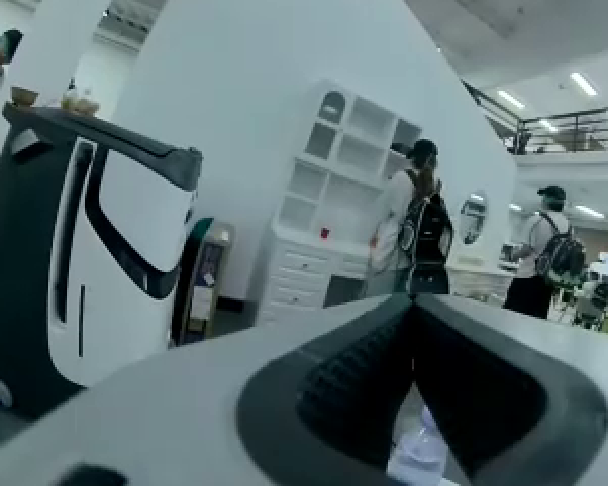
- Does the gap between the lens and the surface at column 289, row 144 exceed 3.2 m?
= no
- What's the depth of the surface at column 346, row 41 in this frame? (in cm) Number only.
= 209.5
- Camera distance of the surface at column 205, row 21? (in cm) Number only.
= 188.3
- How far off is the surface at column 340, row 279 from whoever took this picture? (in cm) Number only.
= 213.5
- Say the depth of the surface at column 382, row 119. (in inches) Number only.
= 86.4
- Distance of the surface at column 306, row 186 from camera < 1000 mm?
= no
